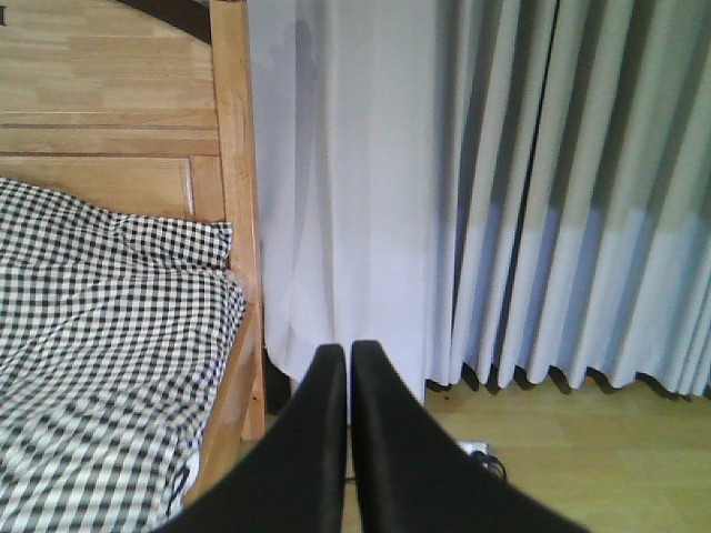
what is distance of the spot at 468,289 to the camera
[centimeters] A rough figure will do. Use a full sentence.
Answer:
The range from the camera to the spot at 468,289 is 145 cm.
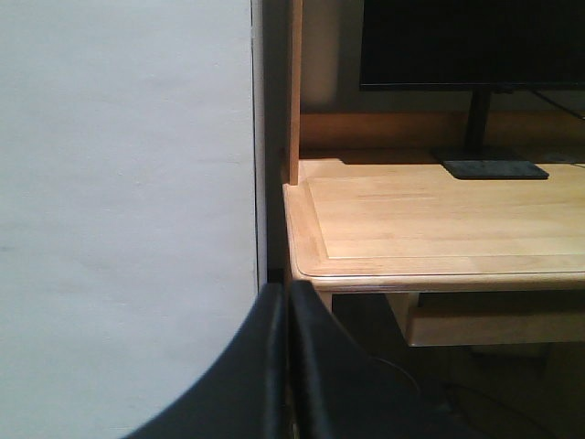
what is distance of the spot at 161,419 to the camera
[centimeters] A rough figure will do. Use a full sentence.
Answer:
The range from the camera to the spot at 161,419 is 6 cm.
